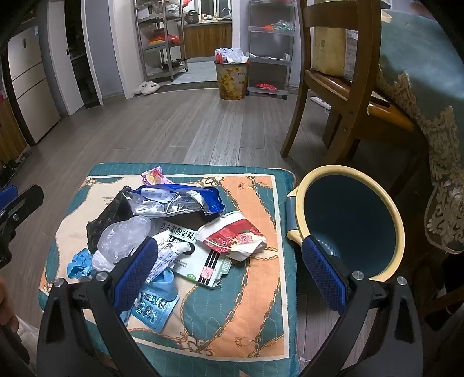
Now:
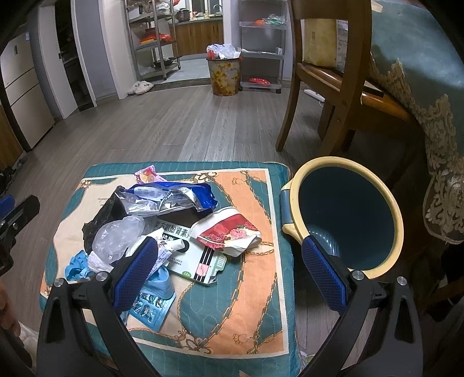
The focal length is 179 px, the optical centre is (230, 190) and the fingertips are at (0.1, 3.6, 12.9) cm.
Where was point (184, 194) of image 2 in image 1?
[193, 197]
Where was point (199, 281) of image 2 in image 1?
[204, 284]
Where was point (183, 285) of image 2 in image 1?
[187, 287]
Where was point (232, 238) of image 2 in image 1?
[238, 242]
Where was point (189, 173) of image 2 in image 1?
[196, 176]
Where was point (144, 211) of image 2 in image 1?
[151, 213]
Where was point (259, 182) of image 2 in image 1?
[265, 188]
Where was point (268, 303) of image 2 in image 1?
[271, 308]
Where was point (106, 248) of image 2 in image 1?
[112, 247]
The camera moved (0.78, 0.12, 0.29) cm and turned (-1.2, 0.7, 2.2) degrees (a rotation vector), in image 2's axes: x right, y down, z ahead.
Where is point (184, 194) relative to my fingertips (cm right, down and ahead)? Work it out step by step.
Match in image 1: (193, 197)
Lens distortion: small
Corrected for the turn = (193, 197) rotated by (1.2, -0.7, -2.2) degrees = (191, 195)
Parallax in x = 191 - 184 = 7 px, too small to triangulate
Estimated depth ≈ 23.0 cm
Right of the camera = (x - centre x) · depth / focal length = (184 - 230) · 23.0 / 179 = -5.9 cm
Down from the camera = (y - centre y) · depth / focal length = (194 - 190) · 23.0 / 179 = 0.5 cm
Offset = (right, down, depth) - fingertips = (-5.9, 0.5, 23.0) - (0.1, 3.6, 12.9) = (-6.0, -3.1, 10.1) cm
Between the fingers? no
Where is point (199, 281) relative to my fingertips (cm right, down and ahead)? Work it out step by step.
Match in image 1: (204, 284)
Lens distortion: too large to triangulate
Estimated depth ≈ 21.1 cm
Right of the camera ≈ -4.0 cm
Down from the camera ≈ 12.1 cm
Offset = (right, down, depth) - fingertips = (-4.0, 12.1, 21.1) - (0.1, 3.6, 12.9) = (-4.1, 8.5, 8.2) cm
Between the fingers? no
